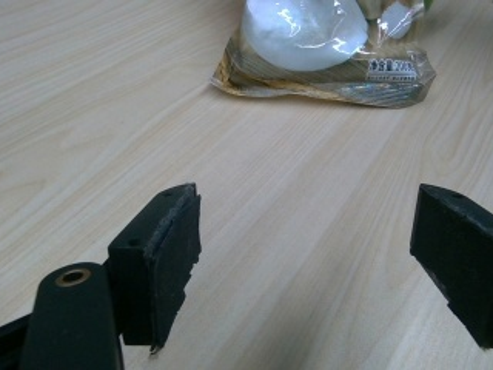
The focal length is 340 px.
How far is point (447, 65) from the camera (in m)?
0.267
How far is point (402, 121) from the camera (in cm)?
22.1
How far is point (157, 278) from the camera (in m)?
0.069
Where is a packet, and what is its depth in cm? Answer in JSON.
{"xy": [321, 50], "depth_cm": 20.8}
